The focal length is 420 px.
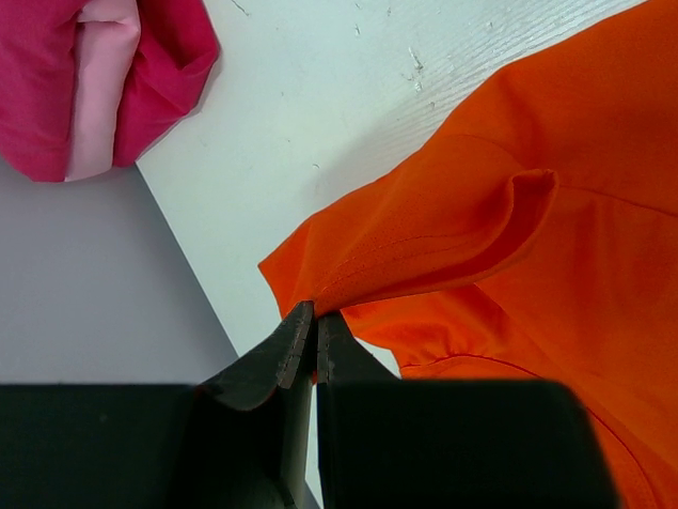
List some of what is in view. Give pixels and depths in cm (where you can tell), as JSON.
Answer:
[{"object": "orange t-shirt", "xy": [530, 244]}, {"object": "pink t-shirt", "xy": [49, 83], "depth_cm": 27.1}]

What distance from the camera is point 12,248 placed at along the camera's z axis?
0.331m

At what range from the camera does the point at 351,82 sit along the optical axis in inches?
10.14

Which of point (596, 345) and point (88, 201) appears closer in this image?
point (596, 345)

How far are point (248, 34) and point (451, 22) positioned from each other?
139 millimetres

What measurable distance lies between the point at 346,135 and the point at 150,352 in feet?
0.921

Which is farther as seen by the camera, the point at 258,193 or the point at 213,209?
the point at 213,209

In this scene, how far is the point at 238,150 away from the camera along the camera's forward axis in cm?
32.6

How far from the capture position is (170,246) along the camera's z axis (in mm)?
432

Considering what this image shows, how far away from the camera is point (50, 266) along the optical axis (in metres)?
0.349

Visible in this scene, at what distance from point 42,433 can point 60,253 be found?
1.289 ft

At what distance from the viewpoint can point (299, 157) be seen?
0.299 m

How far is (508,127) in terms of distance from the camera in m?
0.211

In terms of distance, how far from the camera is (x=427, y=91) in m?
0.236

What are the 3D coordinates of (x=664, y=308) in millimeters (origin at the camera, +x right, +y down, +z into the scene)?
(163, 27, 209)

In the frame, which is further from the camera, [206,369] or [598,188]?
[206,369]

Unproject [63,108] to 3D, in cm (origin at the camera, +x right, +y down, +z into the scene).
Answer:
(-19.5, -10.3, 29.2)

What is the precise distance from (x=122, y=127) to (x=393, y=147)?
0.742 feet
